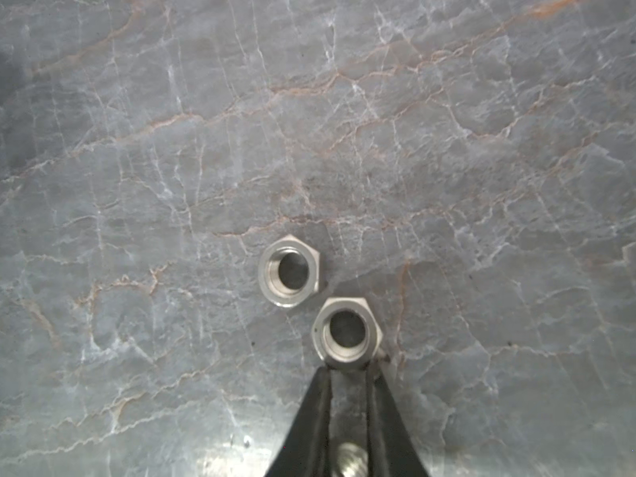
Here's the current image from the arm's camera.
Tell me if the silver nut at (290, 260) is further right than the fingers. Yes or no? no
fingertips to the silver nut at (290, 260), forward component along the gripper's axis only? 0.03 metres
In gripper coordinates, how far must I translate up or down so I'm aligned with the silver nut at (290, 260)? up 0.03 metres
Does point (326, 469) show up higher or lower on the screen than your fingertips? lower
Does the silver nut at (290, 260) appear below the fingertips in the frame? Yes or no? no
